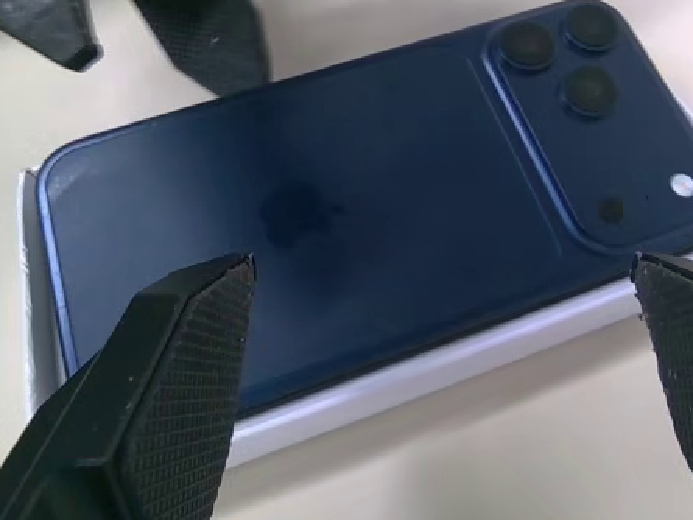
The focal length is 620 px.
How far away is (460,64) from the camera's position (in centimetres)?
16.1

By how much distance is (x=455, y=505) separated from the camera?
5.33 inches

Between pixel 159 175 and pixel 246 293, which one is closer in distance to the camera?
pixel 246 293

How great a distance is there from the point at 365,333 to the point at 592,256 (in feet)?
0.18

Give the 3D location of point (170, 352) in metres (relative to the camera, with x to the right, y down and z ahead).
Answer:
(-0.019, 0.010, 0.070)

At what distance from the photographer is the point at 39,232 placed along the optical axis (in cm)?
15.4

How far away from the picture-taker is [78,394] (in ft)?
0.22

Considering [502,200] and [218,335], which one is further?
[502,200]

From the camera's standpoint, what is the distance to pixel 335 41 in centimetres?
21.0

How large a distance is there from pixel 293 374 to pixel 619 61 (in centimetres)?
11.9

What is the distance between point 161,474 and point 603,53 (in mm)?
152

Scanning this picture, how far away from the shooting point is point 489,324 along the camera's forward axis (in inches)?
5.36

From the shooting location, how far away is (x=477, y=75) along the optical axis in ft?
0.53

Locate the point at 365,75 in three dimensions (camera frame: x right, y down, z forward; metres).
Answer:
(0.005, -0.049, 0.160)

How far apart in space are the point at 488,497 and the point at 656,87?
112 millimetres

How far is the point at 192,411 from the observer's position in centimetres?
7.5

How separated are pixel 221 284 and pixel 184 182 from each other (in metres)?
0.07

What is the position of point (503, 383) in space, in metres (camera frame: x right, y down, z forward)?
(0.038, 0.030, 0.146)

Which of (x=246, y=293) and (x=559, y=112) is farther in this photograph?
(x=559, y=112)

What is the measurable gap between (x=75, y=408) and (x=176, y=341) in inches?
0.48

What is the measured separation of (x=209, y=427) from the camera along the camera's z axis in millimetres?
80
